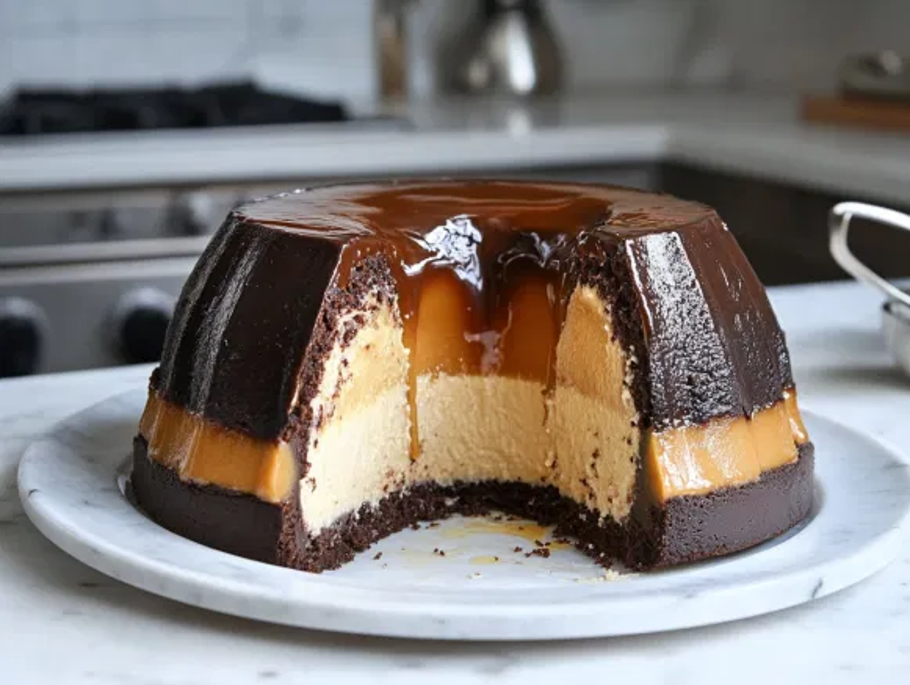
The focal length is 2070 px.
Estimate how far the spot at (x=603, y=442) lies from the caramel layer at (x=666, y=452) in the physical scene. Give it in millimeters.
Around 47 mm.
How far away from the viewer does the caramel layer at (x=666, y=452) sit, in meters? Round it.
Looks like 0.72 m.
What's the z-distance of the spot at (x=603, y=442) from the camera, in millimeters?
Maybe 766 mm.
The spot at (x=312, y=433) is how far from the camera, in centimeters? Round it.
Estimated at 73 cm.
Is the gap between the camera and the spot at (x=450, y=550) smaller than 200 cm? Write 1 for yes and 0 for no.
1
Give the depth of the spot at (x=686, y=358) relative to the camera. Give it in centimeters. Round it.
73 cm, roughly.
